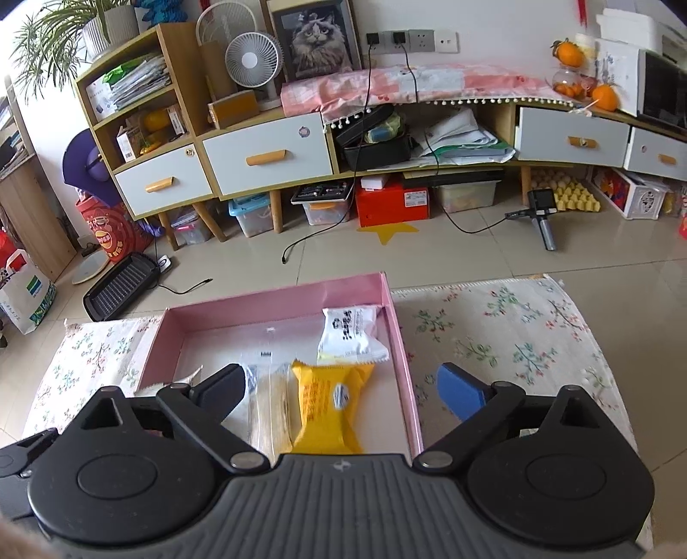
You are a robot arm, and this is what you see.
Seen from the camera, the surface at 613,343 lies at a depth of 545 mm.
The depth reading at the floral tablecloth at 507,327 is 285 mm.
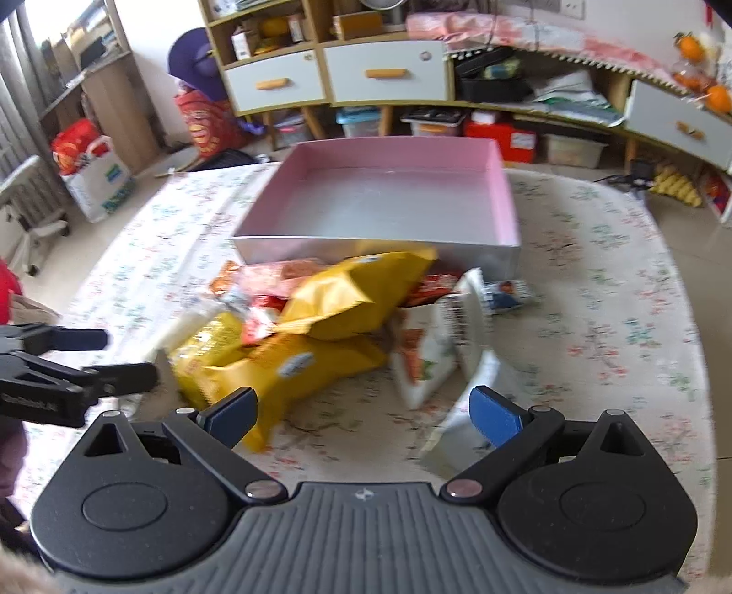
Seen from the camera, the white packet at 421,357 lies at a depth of 200 mm.
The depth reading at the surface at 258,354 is 201 mm.
